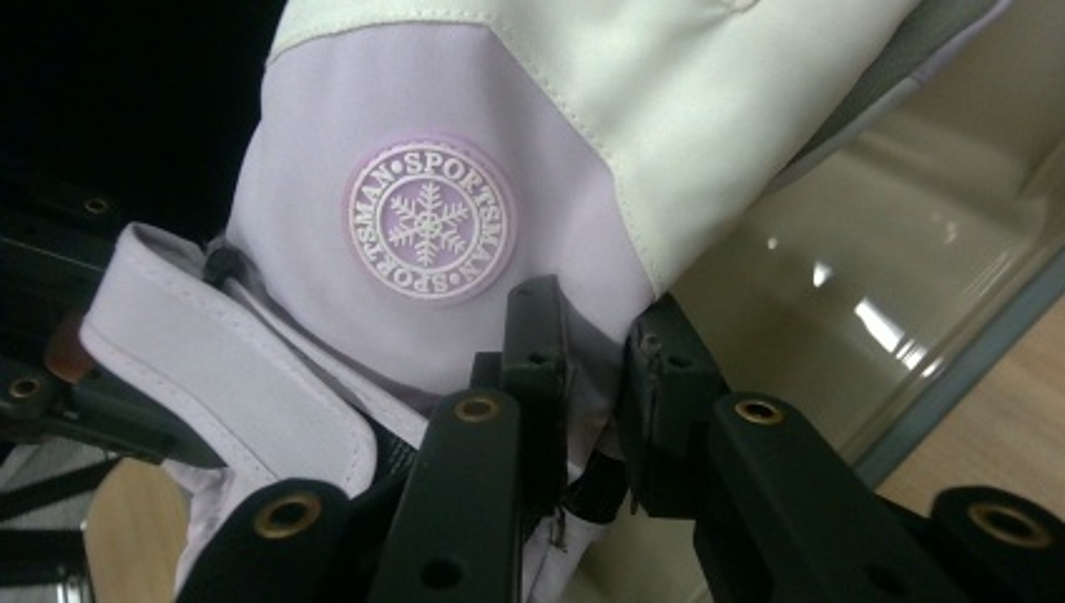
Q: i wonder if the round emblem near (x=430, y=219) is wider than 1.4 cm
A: Yes.
